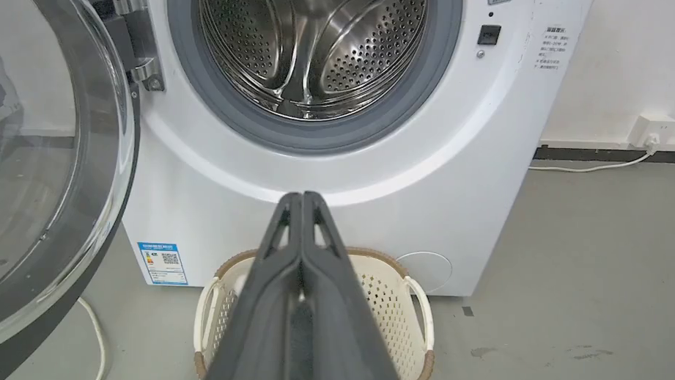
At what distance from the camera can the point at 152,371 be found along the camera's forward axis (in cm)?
55.3

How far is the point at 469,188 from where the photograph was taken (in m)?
0.525

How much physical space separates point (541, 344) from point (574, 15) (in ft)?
1.740

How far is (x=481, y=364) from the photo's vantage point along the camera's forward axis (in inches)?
23.87

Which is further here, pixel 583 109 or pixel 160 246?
pixel 583 109

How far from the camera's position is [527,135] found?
476 mm

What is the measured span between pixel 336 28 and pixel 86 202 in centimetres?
60.4

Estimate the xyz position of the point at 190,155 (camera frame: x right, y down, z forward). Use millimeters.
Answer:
(-211, -48, 497)

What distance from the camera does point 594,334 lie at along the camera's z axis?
664 mm

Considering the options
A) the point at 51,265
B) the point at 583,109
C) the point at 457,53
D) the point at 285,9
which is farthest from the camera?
the point at 583,109

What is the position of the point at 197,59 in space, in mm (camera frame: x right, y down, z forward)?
(-175, -162, 428)

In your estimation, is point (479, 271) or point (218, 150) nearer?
point (218, 150)

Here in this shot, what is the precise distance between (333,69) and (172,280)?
1.733 feet

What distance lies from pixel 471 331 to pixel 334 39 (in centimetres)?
63.2

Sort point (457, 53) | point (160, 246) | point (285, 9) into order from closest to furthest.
point (457, 53) → point (160, 246) → point (285, 9)

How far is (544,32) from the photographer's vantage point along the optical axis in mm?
401

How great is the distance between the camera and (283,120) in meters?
0.516

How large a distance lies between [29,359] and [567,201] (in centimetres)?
122.6

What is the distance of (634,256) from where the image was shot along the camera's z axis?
0.827 m

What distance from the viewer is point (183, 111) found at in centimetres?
46.7

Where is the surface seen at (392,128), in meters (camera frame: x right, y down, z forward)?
(0.072, -0.082, 0.489)

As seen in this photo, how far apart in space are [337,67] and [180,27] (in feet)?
1.316

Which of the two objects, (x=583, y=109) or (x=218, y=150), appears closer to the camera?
(x=218, y=150)
